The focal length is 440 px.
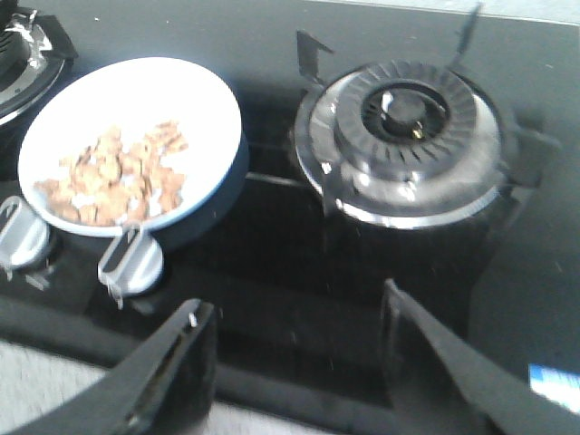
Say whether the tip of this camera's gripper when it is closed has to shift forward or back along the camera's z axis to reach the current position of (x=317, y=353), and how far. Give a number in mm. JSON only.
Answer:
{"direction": "forward", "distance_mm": 171}

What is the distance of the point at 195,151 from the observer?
383 mm

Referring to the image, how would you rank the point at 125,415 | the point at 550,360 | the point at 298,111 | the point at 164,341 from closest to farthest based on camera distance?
the point at 125,415
the point at 164,341
the point at 550,360
the point at 298,111

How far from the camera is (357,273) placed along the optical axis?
0.315m

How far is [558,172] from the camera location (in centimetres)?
34.7

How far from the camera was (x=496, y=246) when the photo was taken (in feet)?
1.040

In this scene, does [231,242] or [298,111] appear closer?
[231,242]

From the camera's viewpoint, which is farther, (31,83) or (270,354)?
(31,83)

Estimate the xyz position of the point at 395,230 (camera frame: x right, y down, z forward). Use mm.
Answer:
(76, 17, 330)

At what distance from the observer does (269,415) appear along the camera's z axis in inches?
10.79

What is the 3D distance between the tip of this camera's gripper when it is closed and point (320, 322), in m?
0.188

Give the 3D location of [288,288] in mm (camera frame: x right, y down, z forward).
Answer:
(-3, 57, 313)

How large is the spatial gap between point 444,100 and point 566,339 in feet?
0.620

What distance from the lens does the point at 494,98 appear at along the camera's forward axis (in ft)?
1.235

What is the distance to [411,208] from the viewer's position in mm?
327

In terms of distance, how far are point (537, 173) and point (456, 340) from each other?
265mm

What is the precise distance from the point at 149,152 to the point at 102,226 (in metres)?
0.079

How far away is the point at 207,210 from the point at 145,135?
99 mm

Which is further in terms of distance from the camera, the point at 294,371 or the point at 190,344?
the point at 294,371

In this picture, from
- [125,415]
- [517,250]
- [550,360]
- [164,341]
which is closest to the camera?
[125,415]

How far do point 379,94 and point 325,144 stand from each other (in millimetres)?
60

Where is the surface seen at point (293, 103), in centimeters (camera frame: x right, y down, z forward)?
(0.0, -9.6, 41.0)

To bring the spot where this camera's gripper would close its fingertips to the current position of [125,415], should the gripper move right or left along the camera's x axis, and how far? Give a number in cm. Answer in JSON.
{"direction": "left", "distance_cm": 2.6}

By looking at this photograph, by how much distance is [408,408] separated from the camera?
0.310 feet

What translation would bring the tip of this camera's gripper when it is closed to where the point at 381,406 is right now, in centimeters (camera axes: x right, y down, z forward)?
(5.2, 8.7, 15.1)

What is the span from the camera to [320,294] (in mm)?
309

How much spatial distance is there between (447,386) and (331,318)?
0.231m
